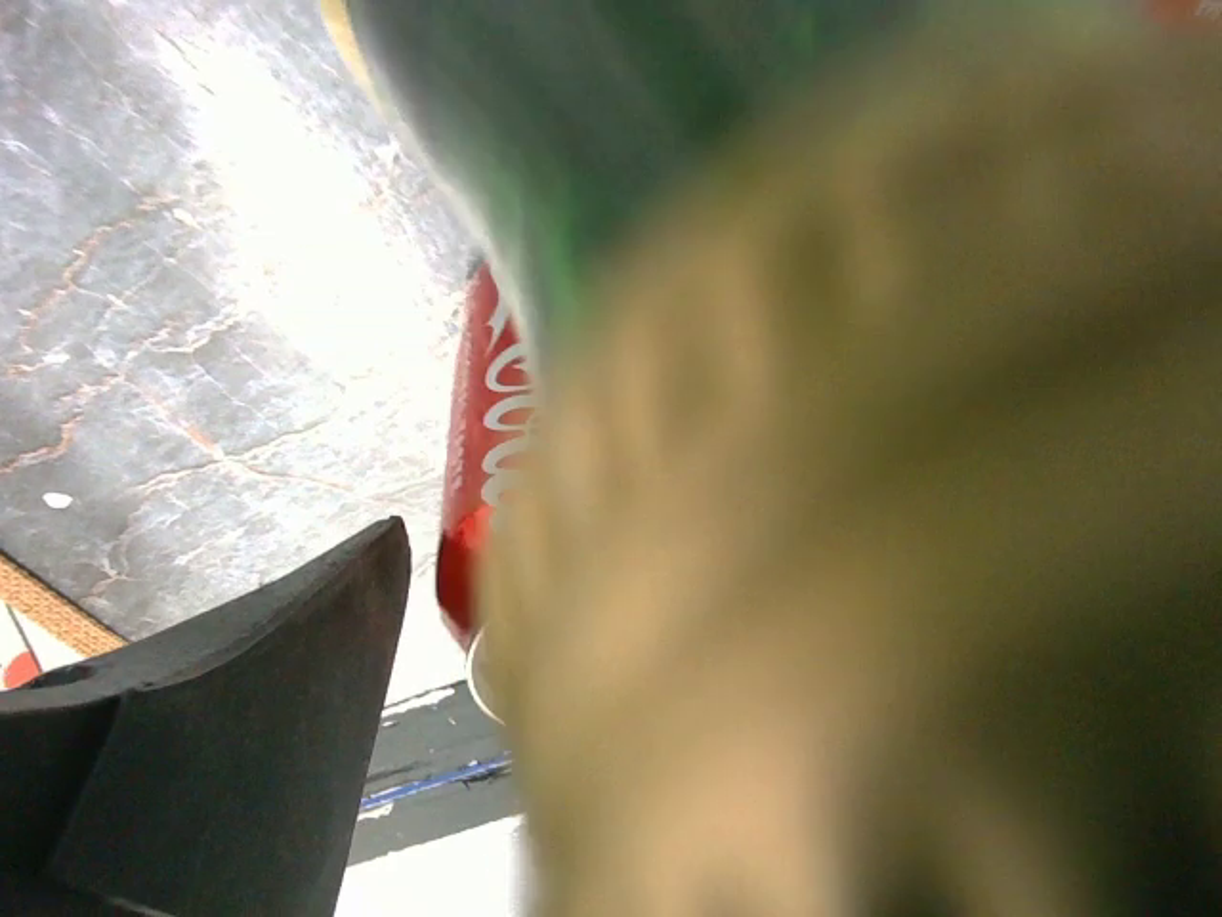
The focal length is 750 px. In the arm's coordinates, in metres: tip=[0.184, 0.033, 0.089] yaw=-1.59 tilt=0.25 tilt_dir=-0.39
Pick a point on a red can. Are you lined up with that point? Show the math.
Red can: at (468, 478)
Where the gripper would land: (575, 343)
Gap right in the picture ≈ -0.023 m
Gap up in the picture ≈ 0.024 m, after correcting for the viewing angle (in raw pixels, the point is below the landing spot)
Picture right, in the arm's axes = (cos(yaw), sin(yaw)) = (cos(-1.59), sin(-1.59)) = (-0.019, -1.000)
Picture up, in the arm's axes = (-sin(yaw), cos(yaw)) = (1.000, -0.019)
Move = gap right × picture right + gap up × picture up = -0.023 × (-0.019, -1.000) + 0.024 × (1.000, -0.019) = (0.024, 0.023) m
Target = tip + move = (0.184, 0.033) + (0.024, 0.023) = (0.208, 0.056) m
Length of the move = √(0.024² + 0.023²) = 0.033 m
Lined up (within 0.02 m)? 0.033 ≥ 0.02, so no
